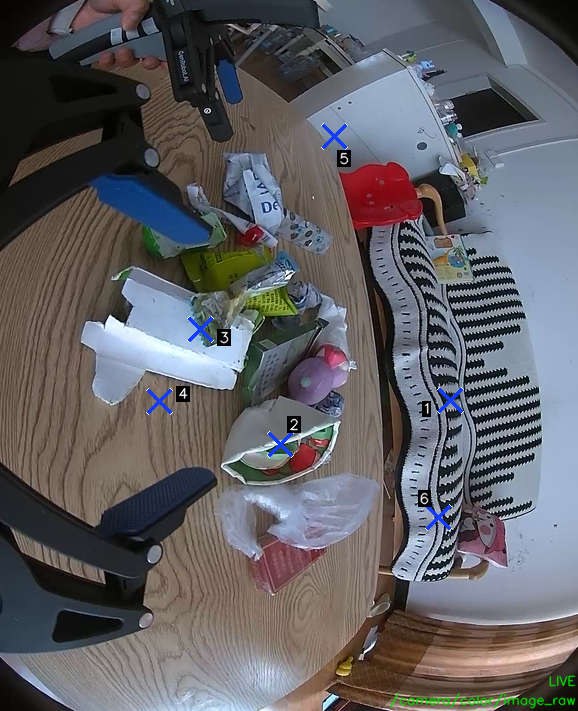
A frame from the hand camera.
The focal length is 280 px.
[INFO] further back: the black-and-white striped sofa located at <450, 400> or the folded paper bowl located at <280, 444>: black-and-white striped sofa
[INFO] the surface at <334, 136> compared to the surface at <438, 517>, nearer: surface at <438, 517>
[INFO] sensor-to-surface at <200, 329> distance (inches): 6.1
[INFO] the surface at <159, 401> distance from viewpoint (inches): 7.0
